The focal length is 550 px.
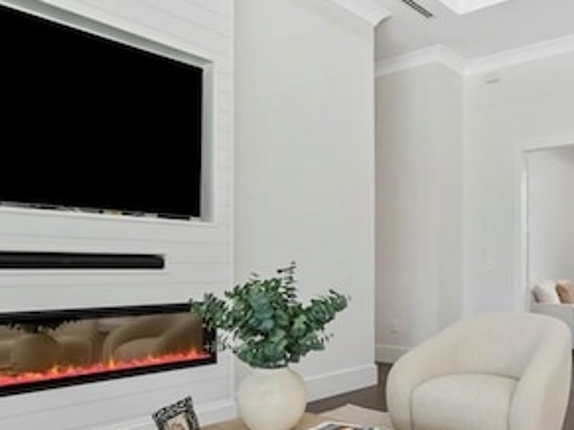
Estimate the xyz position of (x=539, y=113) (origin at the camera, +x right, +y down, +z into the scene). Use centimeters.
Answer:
(257, -104, 535)

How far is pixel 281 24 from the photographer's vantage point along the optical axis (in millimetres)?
4215

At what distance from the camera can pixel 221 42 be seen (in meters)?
3.66

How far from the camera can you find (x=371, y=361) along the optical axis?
4546 mm

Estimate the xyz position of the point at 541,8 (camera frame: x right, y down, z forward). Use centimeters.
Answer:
(223, -179, 467)

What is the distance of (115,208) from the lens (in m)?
3.15

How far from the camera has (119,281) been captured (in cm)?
308

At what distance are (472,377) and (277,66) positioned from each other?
102 inches

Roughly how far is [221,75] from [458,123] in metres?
3.24

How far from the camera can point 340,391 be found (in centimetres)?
421

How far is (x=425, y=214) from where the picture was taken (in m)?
5.50

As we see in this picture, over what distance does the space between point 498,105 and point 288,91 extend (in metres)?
2.70

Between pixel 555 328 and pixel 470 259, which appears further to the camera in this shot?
pixel 470 259

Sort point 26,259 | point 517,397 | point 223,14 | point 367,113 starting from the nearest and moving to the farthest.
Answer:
point 517,397, point 26,259, point 223,14, point 367,113

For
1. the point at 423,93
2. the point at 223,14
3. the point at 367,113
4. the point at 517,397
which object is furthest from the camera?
the point at 423,93

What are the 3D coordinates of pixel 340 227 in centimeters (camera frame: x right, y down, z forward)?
(45, 11, 440)

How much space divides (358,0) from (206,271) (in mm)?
2677

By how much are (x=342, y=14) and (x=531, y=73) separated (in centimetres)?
218

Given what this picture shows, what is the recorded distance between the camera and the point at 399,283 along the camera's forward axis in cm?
558

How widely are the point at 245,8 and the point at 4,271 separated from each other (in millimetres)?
2321

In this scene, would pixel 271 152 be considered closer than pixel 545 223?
Yes

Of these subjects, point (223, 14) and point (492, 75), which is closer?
point (223, 14)

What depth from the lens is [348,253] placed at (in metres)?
4.44
